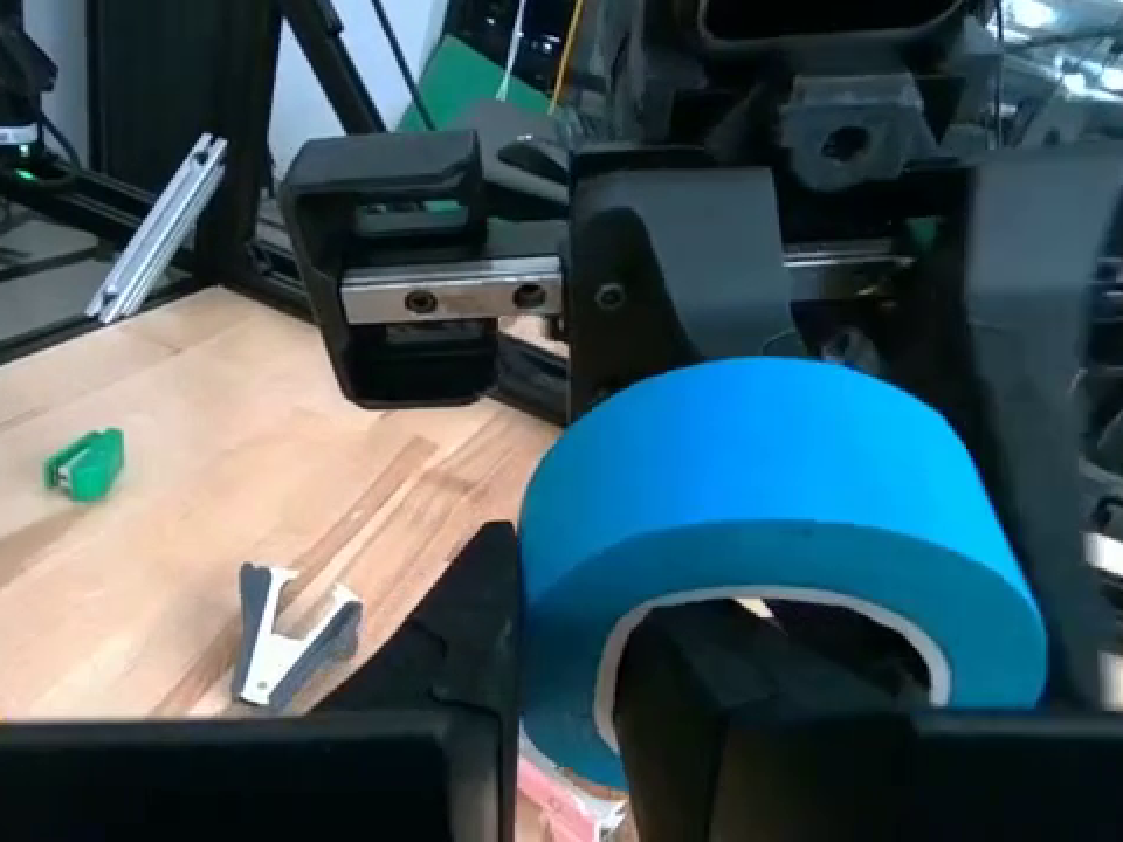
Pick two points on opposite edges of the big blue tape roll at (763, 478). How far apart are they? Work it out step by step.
True size ≈ 5.1 cm
Edges: (527, 600), (993, 510)
Apparent size = √((993 − 527)² + (600 − 510)²) = 475 px
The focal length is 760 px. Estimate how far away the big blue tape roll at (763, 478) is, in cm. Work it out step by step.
Distance from the camera = focal length × true size / apparent size = 760 × 5.1 / 475 = 8.2 cm
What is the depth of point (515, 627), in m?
0.076
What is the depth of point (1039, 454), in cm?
10.1
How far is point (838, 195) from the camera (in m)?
0.131
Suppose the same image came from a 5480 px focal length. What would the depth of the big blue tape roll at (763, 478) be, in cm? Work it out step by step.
Distance from the camera = focal length × true size / apparent size = 5480 × 5.1 / 475 = 58.8 cm
